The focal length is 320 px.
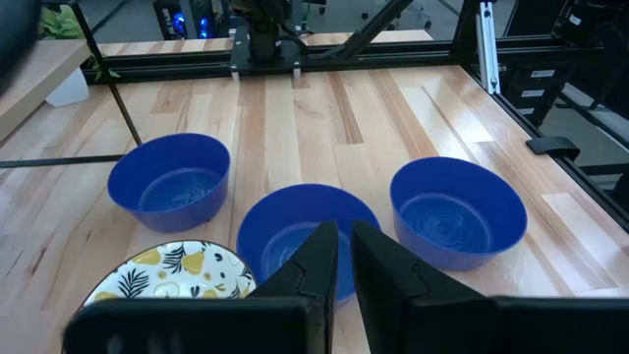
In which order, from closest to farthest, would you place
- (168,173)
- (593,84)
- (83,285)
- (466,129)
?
1. (83,285)
2. (168,173)
3. (466,129)
4. (593,84)

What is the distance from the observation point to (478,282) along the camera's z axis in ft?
0.956

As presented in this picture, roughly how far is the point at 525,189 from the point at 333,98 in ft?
1.012

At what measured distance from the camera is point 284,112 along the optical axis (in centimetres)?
50.4

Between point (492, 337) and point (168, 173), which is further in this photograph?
point (168, 173)

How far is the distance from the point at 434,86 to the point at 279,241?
1.363 ft

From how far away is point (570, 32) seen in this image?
644 mm

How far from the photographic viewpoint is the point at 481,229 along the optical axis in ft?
1.084

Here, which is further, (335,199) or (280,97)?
(280,97)

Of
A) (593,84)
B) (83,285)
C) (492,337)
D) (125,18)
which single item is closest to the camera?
(492,337)

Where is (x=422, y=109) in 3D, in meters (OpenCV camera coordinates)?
(0.168, -0.113, 0.507)

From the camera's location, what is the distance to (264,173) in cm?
40.1

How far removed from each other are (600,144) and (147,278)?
2528 mm

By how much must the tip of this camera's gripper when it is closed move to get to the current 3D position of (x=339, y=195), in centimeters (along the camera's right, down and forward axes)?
(1.2, -0.4, 20.4)

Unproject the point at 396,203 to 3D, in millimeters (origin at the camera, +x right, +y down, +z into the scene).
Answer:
(83, 24, 331)

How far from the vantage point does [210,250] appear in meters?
0.255

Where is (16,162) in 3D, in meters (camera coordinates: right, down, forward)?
(-0.400, -0.023, 0.419)

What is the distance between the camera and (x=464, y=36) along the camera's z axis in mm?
587

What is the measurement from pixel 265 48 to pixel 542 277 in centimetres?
52.3

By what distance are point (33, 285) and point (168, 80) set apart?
40.8 cm

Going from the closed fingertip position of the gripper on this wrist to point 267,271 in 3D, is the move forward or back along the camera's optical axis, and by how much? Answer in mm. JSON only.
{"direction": "forward", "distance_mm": 188}

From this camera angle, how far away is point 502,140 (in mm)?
449

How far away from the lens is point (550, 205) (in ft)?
1.181

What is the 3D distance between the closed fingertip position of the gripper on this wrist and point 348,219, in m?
0.208

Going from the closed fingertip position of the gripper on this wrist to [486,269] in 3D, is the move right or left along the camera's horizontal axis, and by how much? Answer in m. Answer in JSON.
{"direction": "right", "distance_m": 0.151}

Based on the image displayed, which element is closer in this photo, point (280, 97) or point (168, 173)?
point (168, 173)

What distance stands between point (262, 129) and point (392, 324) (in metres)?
0.428
